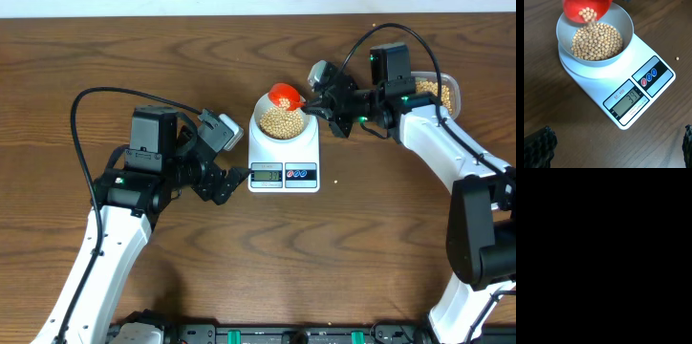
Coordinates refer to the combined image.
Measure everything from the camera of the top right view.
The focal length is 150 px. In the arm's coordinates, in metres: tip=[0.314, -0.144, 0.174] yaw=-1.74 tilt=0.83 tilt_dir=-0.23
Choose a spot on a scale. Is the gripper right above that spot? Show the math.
Scale: pixel (643, 49)
Where the gripper would land: (612, 140)
Gap right in the image ≈ 0.055 m
Gap up in the image ≈ 0.171 m
Image right, in the arm's axes = (cos(yaw), sin(yaw)) = (cos(-1.74), sin(-1.74)) = (-0.168, -0.986)
Image up, in the arm's axes = (-sin(yaw), cos(yaw)) = (0.986, -0.168)
Move = gap right × image right + gap up × image up = 0.055 × (-0.168, -0.986) + 0.171 × (0.986, -0.168) = (0.159, -0.083) m
New position = tip + move = (0.314, -0.144) + (0.159, -0.083) = (0.473, -0.227) m
Length of the move = √(0.159² + (-0.083)²) = 0.179 m
Lined up (within 0.02 m)? 0.179 ≥ 0.02, so no
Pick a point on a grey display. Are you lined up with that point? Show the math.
Grey display: pixel (626, 101)
Where the gripper would land: (612, 140)
Gap right in the image ≈ 0.021 m
Gap up in the image ≈ 0.066 m
Image right, in the arm's axes = (cos(yaw), sin(yaw)) = (cos(-1.74), sin(-1.74)) = (-0.168, -0.986)
Image up, in the arm's axes = (-sin(yaw), cos(yaw)) = (0.986, -0.168)
Move = gap right × image right + gap up × image up = 0.021 × (-0.168, -0.986) + 0.066 × (0.986, -0.168) = (0.062, -0.032) m
New position = tip + move = (0.314, -0.144) + (0.062, -0.032) = (0.376, -0.176) m
Length of the move = √(0.062² + (-0.032)²) = 0.070 m
Lined up (within 0.02 m)? 0.070 ≥ 0.02, so no
